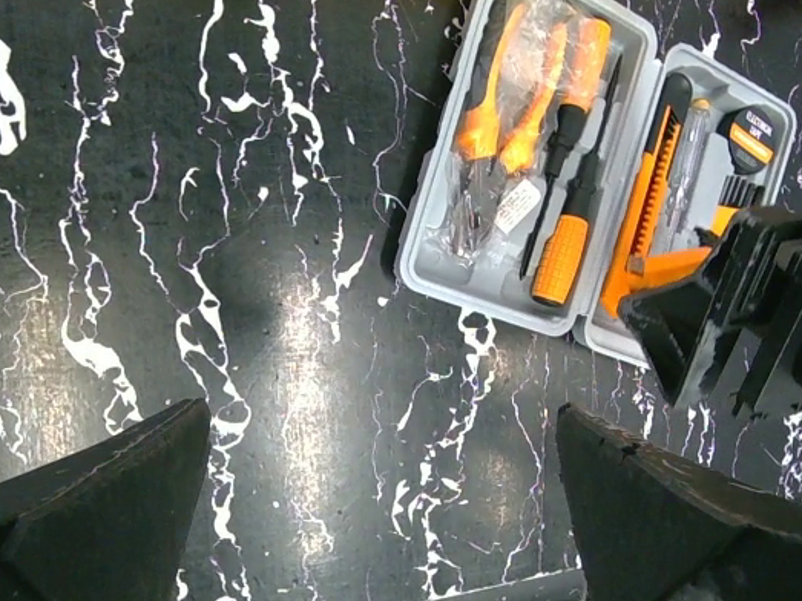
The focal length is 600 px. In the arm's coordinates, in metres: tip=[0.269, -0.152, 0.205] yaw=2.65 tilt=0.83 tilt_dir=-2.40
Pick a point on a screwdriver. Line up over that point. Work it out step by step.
Screwdriver: pixel (594, 31)
Spot straight below the gripper: (264, 338)
Error right in the picture ≈ 0.187 m
Error up in the picture ≈ 0.180 m
Picture right, in the arm's axes = (cos(yaw), sin(yaw)) = (cos(2.65), sin(2.65)) = (-0.882, 0.472)
Picture up, in the arm's axes = (-sin(yaw), cos(yaw)) = (-0.472, -0.882)
Move = error right × picture right + error up × picture up = 0.187 × (-0.882, 0.472) + 0.180 × (-0.472, -0.882) = (-0.250, -0.070) m
Goal = tip + move = (0.269, -0.152) + (-0.250, -0.070) = (0.019, -0.222) m
Distance to move = √((-0.250)² + (-0.070)²) = 0.260 m
Lined up before the move (within 0.02 m)? 0.260 ≥ 0.02, so no
